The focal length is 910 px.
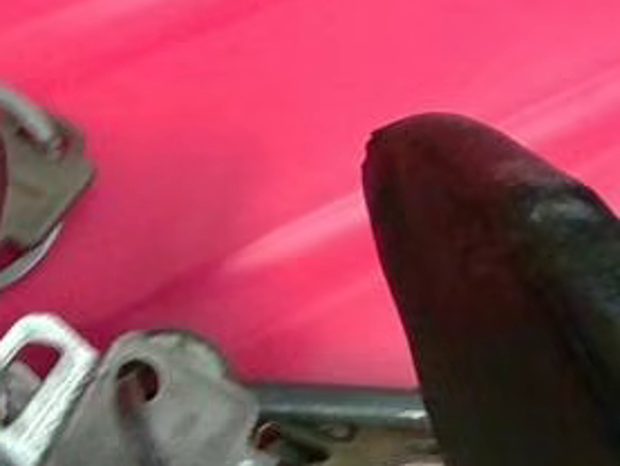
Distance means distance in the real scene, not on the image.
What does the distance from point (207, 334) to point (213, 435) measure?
2.0cm

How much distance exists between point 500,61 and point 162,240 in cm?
6.7

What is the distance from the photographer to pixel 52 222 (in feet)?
0.422

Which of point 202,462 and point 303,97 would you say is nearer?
point 202,462

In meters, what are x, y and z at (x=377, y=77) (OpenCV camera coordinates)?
(0.011, -0.026, 0.154)

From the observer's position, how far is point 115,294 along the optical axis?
5.29 inches

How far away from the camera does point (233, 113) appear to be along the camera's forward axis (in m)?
0.146

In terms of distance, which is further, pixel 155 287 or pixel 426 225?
pixel 155 287

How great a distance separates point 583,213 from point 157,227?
79mm

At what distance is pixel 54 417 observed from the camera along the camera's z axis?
0.119 m

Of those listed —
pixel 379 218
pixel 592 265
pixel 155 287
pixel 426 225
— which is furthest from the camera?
pixel 155 287

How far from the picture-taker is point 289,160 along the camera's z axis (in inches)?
5.76

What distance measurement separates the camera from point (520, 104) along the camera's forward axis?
0.525 feet

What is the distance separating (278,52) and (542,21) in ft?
0.158

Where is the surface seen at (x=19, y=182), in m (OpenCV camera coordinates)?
(-0.042, -0.007, 0.127)

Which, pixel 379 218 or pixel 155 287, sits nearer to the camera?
pixel 379 218

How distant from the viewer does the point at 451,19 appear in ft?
0.527

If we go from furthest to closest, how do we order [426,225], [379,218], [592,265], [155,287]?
1. [155,287]
2. [379,218]
3. [426,225]
4. [592,265]

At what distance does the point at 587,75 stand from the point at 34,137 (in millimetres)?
95

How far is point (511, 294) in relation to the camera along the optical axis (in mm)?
71

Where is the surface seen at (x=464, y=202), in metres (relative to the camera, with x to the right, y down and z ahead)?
(0.013, -0.003, 0.082)

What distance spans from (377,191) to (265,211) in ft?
0.117

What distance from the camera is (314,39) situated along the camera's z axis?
153 mm
